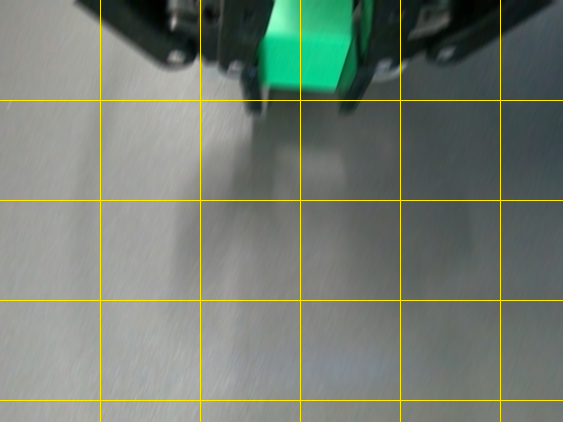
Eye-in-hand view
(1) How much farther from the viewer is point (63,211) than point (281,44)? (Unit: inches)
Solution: ~1.3 in
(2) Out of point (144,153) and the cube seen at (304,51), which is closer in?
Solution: the cube seen at (304,51)
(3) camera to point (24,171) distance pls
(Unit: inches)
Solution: ~6.2 in
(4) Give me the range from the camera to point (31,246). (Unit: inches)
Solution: ~5.9 in
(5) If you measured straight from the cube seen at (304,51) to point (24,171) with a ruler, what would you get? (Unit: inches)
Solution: ~5.4 in
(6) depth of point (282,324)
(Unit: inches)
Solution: ~6.0 in
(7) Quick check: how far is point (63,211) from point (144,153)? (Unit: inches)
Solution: ~1.8 in
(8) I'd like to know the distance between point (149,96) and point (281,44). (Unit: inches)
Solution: ~3.2 in
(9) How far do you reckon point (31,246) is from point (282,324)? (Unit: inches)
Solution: ~4.6 in
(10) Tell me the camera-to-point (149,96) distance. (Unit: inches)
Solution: ~6.6 in
